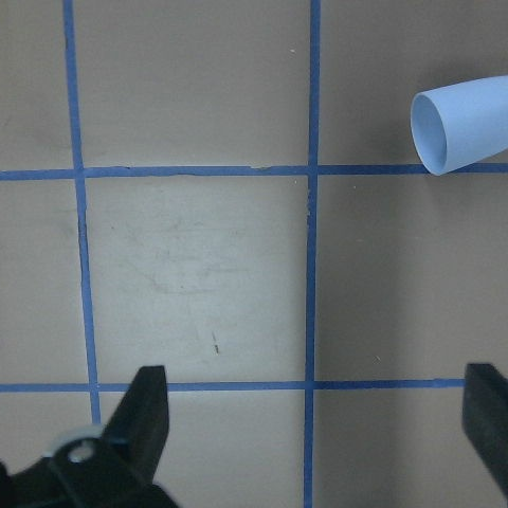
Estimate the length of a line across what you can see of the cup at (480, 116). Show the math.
Physical size ≈ 6.8 cm
Edges: (471, 80), (490, 154)
Size in pixels = √((490 - 471)² + (154 - 80)²) = 76 px
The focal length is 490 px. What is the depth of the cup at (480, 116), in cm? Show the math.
Distance from the camera = focal length · physical size / size in pixels = 490 · 6.8 / 76 = 43.8 cm
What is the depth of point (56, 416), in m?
0.524
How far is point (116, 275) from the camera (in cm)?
50.5
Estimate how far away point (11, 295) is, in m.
0.506
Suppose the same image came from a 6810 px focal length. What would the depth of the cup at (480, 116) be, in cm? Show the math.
Distance from the camera = focal length · physical size / size in pixels = 6810 · 6.8 / 76 = 609.3 cm
